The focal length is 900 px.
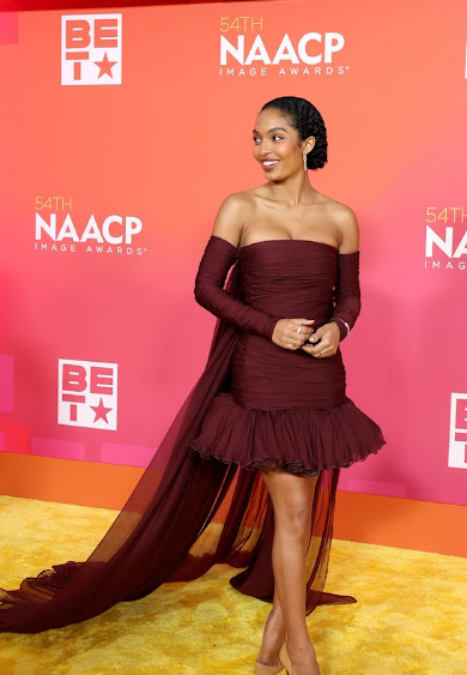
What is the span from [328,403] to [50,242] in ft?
6.66

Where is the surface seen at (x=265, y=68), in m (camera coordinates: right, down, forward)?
(0.12, -1.05, 3.55)

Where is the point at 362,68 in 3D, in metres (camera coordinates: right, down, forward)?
(0.49, -1.02, 3.44)

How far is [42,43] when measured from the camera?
386 cm

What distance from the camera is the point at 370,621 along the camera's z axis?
2.84 m

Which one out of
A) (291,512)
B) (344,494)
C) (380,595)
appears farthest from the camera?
(344,494)

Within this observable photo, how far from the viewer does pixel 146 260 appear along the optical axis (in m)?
3.82

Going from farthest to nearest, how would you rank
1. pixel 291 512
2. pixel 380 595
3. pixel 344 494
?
pixel 344 494 > pixel 380 595 > pixel 291 512

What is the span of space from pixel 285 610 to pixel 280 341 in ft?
2.29

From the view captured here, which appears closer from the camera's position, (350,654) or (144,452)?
(350,654)

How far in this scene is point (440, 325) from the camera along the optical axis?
3.43 m

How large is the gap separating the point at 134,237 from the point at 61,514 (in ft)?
3.98

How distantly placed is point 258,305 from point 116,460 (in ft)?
5.98

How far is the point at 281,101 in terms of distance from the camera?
2.27m

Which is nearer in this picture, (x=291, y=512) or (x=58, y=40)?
(x=291, y=512)

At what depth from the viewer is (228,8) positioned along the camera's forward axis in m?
3.58

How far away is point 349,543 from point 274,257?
1.69 m

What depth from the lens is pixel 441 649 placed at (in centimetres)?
265

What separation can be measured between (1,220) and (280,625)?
233 cm

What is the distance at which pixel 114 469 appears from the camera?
12.8 ft

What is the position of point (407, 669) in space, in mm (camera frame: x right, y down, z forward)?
(490, 933, 2514)

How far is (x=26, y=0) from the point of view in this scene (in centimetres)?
383
